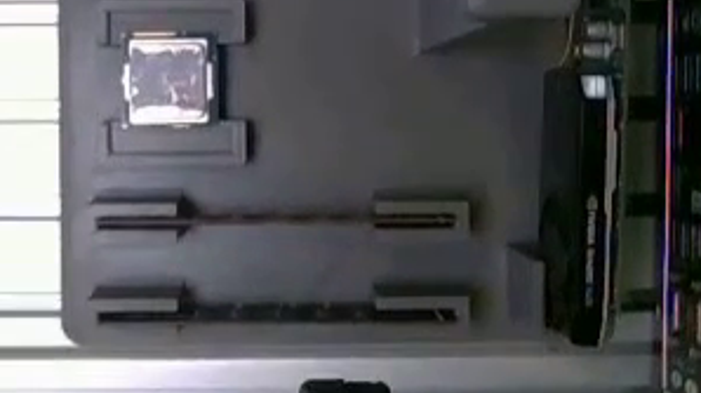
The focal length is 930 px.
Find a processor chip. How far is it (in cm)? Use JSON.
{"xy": [168, 67], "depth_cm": 35.6}
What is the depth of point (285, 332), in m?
0.366
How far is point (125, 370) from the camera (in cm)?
37.7
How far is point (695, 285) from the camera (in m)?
0.341
